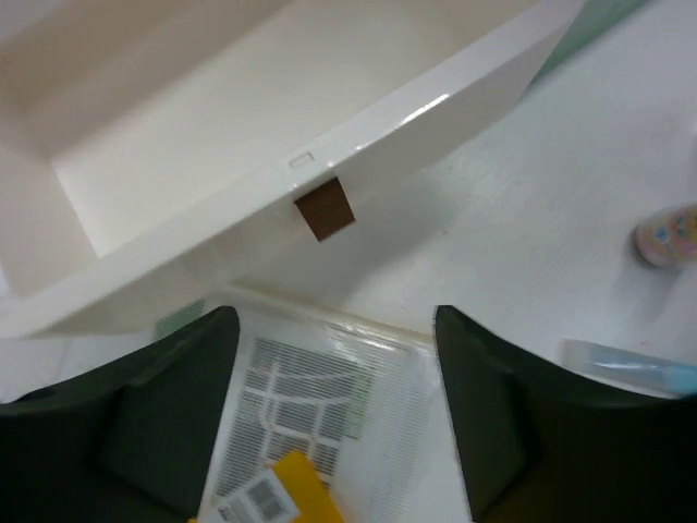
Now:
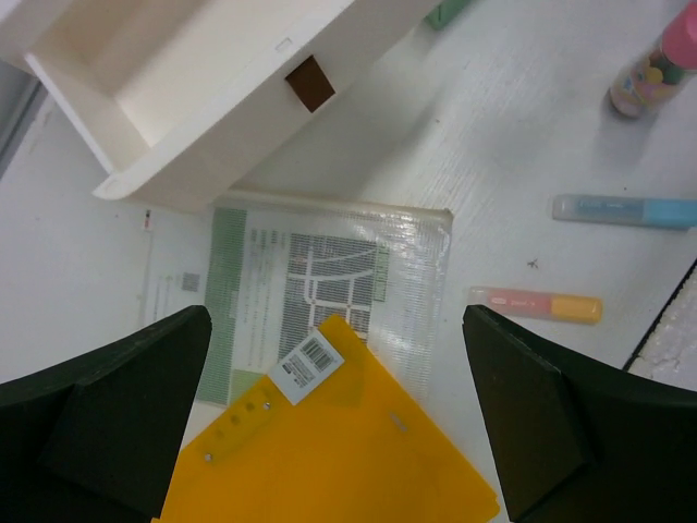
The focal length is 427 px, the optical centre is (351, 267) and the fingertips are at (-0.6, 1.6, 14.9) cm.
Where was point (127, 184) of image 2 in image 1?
[29, 319]
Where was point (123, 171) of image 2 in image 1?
[26, 297]
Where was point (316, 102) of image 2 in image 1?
[328, 230]
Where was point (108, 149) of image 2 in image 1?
[9, 258]
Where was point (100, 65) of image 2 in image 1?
[40, 117]
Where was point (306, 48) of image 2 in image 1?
[331, 170]
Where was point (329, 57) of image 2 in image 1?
[354, 176]
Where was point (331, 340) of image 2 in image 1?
[286, 484]
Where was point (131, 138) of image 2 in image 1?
[61, 227]
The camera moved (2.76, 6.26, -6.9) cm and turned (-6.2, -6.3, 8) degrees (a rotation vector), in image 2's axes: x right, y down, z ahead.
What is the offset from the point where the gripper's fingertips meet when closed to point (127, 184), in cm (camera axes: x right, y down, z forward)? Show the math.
In image 1: (29, 319)
Lens distortion: small
Corrected for the turn = (29, 319) rotated by (6.2, 6.3, -8) degrees = (107, 308)
Disparity in y = 308 - 184 = 124 px
Pixels from centre = 308 - 267 = 41 px
Depth = (focal length × move down - pixels from centre × move ahead) / disparity = (427 × 6.26 - 41 × (-6.9)) / 124 = (2673.02 - (-282.9)) / 124 = 2955.92 / 124 = 23.8 cm
Right of the camera = (x - centre x) × depth / focal length = (127 - 351) × 23.8 / 427 = -12.5 cm
Down from the camera = (y - centre y) × depth / focal length = (184 - 267) × 23.8 / 427 = -4.6 cm
Offset = (right, down, depth) - fingertips = (-12.5, -4.6, 23.8) - (-0.6, 1.6, 14.9) = (-11.9, -6.2, 8.9) cm
Between the fingers? no
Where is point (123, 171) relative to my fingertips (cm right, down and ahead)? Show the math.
In image 1: (26, 297)
Lens distortion: small
Corrected for the turn = (26, 297) rotated by (6.2, 6.3, -8) degrees = (100, 289)
Disparity in y = 289 - 171 = 118 px
Pixels from centre = 289 - 267 = 22 px
Depth = (focal length × move down - pixels from centre × move ahead) / disparity = (427 × 6.26 - 22 × (-6.9)) / 118 = (2673.02 - (-151.8)) / 118 = 2824.82 / 118 = 23.9 cm
Right of the camera = (x - centre x) × depth / focal length = (123 - 351) × 23.9 / 427 = -12.8 cm
Down from the camera = (y - centre y) × depth / focal length = (171 - 267) × 23.9 / 427 = -5.4 cm
Offset = (right, down, depth) - fingertips = (-12.8, -5.4, 23.9) - (-0.6, 1.6, 14.9) = (-12.2, -7.0, 9.0) cm
Between the fingers? no
